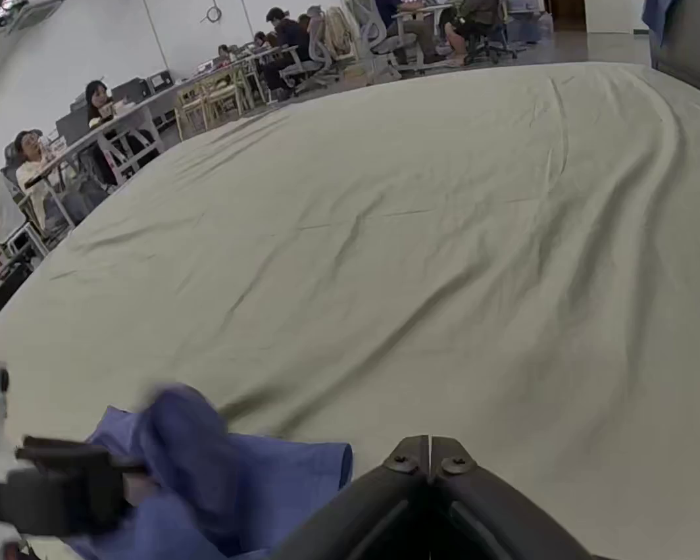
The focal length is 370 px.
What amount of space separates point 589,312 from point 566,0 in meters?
7.542

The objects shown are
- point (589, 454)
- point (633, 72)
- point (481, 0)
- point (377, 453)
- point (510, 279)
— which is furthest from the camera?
point (481, 0)

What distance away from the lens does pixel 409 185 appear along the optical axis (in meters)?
0.527

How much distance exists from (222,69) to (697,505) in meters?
6.065

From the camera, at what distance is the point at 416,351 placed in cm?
29.7

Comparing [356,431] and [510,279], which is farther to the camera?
[510,279]

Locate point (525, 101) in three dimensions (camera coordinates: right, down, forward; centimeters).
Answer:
(37.5, -40.4, 70.7)

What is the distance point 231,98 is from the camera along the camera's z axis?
16.663ft

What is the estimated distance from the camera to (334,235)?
481 millimetres

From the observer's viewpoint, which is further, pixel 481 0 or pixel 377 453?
pixel 481 0

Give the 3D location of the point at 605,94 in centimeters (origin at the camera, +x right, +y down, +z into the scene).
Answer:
(56.8, -43.9, 65.0)

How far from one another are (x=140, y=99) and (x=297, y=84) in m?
2.768

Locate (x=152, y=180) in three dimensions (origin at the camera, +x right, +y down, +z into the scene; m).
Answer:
(-0.680, -0.325, 1.150)

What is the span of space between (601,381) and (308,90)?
5323mm

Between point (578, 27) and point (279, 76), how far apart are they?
5368mm

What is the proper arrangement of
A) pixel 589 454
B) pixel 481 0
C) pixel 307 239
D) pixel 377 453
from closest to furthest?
1. pixel 589 454
2. pixel 377 453
3. pixel 307 239
4. pixel 481 0

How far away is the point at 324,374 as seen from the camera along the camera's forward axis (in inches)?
12.22

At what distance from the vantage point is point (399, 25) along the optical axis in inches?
126.12

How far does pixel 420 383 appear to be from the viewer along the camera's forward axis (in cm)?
27.2

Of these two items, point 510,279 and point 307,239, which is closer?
point 510,279

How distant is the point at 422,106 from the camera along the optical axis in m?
0.848

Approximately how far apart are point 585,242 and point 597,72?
0.899 m

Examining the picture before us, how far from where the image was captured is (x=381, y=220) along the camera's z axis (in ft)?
1.551
